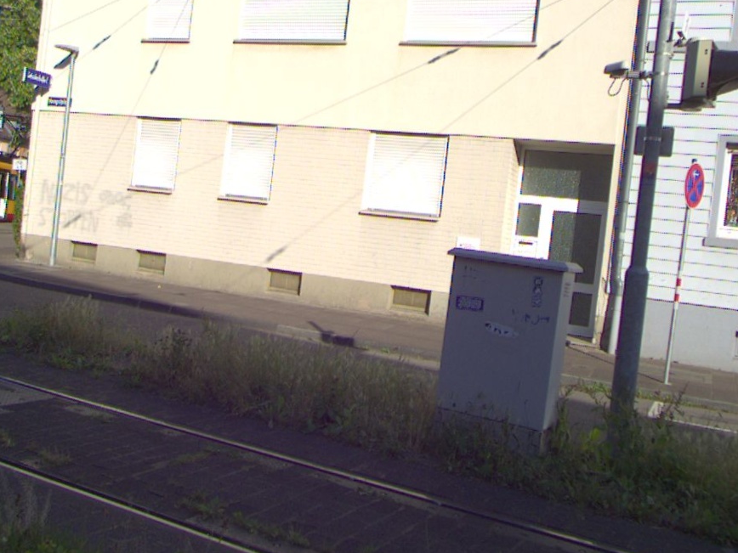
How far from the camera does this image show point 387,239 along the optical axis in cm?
1527

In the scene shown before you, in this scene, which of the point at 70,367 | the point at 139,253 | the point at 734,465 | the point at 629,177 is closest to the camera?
the point at 734,465

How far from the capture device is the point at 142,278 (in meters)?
17.0

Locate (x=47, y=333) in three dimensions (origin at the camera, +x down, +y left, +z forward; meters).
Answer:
(0.52, 3.04, 7.75)

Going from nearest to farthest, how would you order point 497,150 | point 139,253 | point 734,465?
point 734,465
point 497,150
point 139,253

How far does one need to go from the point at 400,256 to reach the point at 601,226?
11.4 feet

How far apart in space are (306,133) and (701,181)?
7174 mm

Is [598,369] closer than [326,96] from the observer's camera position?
Yes

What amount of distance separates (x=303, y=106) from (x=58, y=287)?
560 cm

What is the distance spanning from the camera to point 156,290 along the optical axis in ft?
50.5

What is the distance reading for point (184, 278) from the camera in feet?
55.3

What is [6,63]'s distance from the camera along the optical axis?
3617cm

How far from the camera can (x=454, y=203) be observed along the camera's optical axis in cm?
1484

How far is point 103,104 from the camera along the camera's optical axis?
57.6 feet

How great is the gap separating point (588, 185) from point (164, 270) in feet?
27.9

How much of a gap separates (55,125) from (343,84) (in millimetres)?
6954

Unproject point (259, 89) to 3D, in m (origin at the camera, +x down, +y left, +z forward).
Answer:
(-3.51, 2.16, 16.18)

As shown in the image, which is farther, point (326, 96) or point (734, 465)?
point (326, 96)

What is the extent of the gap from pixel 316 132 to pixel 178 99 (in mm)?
3178

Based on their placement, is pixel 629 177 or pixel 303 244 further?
pixel 303 244

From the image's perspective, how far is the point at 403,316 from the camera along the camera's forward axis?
15184 mm

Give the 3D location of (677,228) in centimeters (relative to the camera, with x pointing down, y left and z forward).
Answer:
(-73, -480, 1348)

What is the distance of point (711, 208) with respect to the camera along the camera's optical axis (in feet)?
43.6
